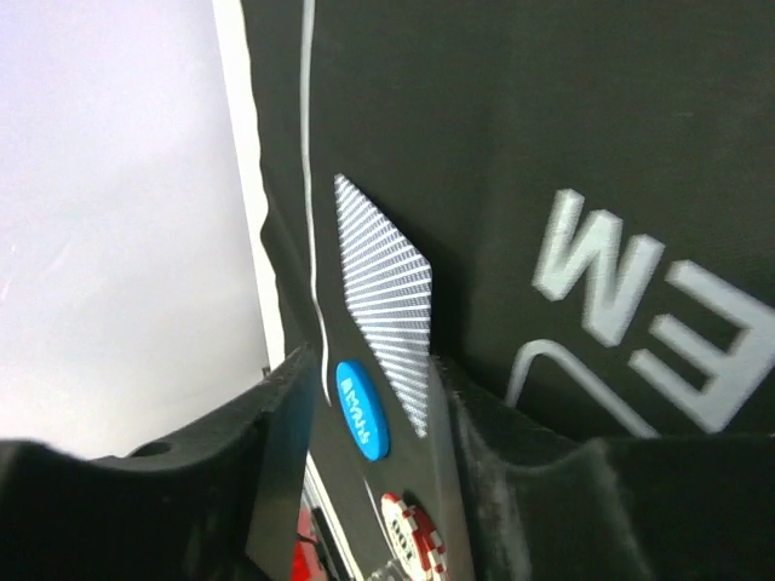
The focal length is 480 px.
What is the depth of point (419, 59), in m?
0.115
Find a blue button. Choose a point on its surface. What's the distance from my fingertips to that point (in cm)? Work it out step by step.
Where the fingertips would meet: at (371, 356), depth ≈ 14.9 cm
Blue button: at (359, 400), depth ≈ 22.1 cm
Ahead = object depth − fingertip depth = 22.1 − 14.9 = 7.2 cm
Right of the fingertips ≈ -0.9 cm
Down from the fingertips ≈ 3.0 cm
Straight-line distance = √(ahead² + right² + down²) = √(7.2² + (-0.9)² + 3.0²) = 7.9 cm
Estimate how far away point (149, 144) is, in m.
0.397
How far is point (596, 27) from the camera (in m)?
0.072
